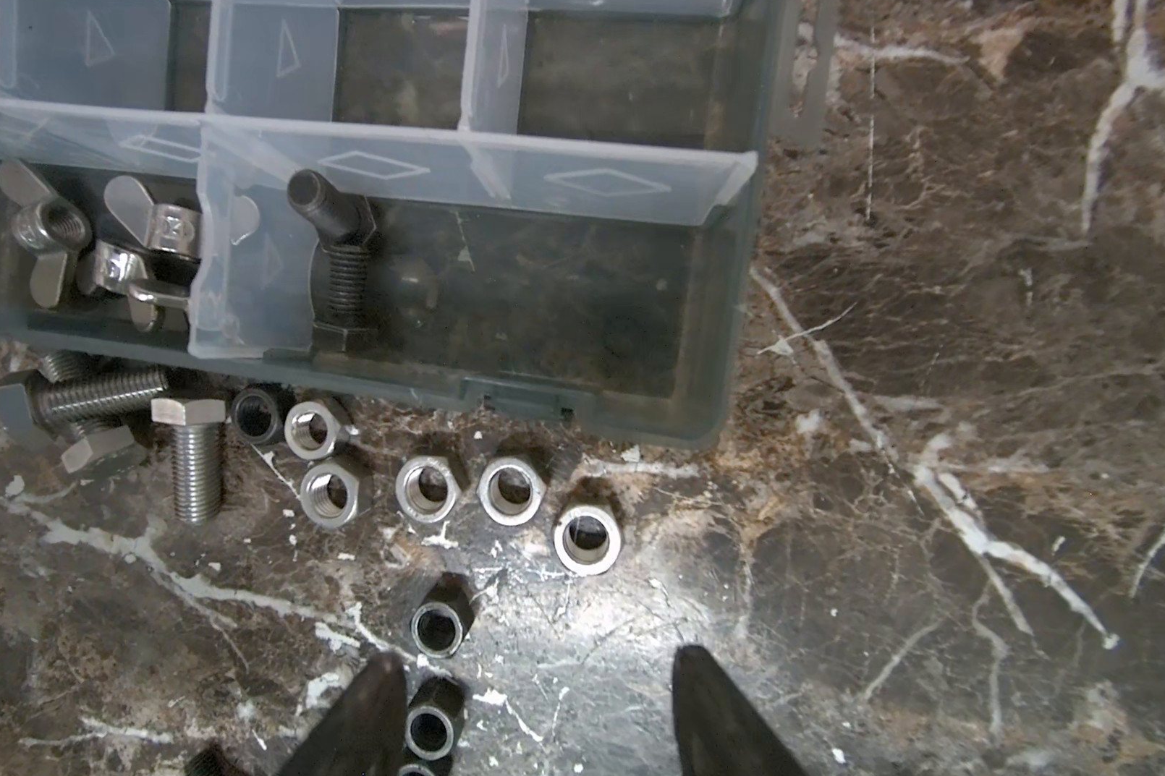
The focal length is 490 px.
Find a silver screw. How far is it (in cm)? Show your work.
Position in the image: (196, 417)
Edges: (186, 523), (188, 399)
Apparent size = sqrt((188 - 186)^2 + (523 - 399)^2) = 124 px
True size: about 4.8 cm
Depth = focal length * true size / apparent size = 490 * 4.8 / 124 = 19.0 cm
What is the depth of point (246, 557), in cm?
20.6
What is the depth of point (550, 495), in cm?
18.6
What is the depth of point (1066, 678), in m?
0.163
